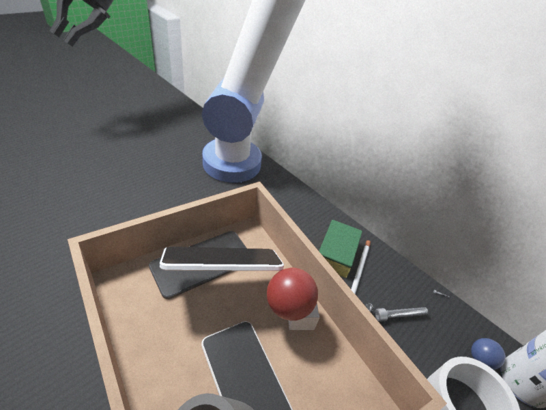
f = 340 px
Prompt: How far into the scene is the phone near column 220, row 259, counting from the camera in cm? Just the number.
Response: 43.9

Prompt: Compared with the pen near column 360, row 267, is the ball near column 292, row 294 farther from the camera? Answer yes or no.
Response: No.

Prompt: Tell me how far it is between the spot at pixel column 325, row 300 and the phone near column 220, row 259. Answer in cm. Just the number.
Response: 17.0

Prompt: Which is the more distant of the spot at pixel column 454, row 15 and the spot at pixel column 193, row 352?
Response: spot at pixel column 454, row 15

